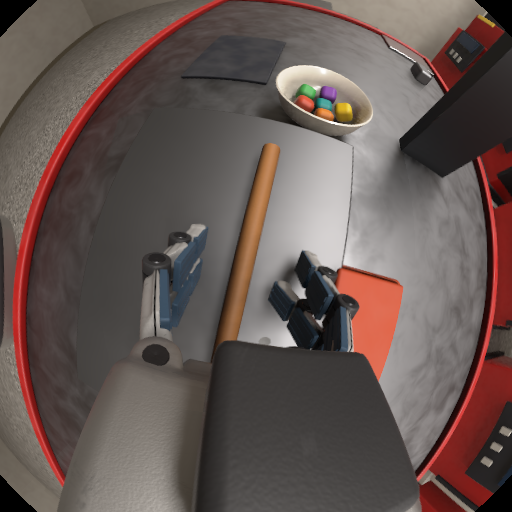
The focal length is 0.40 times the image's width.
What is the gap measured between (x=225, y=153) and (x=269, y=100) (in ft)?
0.53

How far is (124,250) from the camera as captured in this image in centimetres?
16.9

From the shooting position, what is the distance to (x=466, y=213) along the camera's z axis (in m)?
0.25

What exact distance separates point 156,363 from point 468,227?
515 mm

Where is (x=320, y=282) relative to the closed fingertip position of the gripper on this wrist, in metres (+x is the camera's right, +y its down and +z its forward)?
(0.044, 0.002, -0.032)

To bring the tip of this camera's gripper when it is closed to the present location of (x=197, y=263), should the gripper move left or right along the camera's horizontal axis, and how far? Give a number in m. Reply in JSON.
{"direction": "left", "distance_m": 0.040}

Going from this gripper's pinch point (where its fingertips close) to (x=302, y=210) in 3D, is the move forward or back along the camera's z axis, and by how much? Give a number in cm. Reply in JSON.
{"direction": "forward", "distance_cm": 3.4}

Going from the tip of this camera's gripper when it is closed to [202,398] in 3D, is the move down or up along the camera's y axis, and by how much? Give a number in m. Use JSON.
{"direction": "down", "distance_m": 0.019}

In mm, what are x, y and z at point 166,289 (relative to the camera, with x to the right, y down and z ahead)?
(-35, 13, 73)

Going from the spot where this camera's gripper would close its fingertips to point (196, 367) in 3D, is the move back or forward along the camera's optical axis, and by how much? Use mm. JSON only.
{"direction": "back", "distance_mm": 100}

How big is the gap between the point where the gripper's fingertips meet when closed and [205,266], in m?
0.04

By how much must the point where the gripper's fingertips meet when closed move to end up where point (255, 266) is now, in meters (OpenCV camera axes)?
(0.005, -0.005, 0.025)

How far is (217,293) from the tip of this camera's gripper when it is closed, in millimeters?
39

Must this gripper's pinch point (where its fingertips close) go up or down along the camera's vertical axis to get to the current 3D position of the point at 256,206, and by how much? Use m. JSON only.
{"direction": "up", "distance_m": 0.055}

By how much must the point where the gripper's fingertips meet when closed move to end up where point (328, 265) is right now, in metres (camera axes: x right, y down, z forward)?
(0.072, -0.005, 0.029)

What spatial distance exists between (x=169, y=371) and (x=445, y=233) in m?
0.41

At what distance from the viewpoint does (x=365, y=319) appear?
16.8 cm

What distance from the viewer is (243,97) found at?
25.0 cm

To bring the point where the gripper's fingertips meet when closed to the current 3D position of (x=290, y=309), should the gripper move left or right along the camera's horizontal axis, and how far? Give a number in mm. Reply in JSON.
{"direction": "right", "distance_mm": 30}

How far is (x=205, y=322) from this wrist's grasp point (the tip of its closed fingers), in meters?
0.06
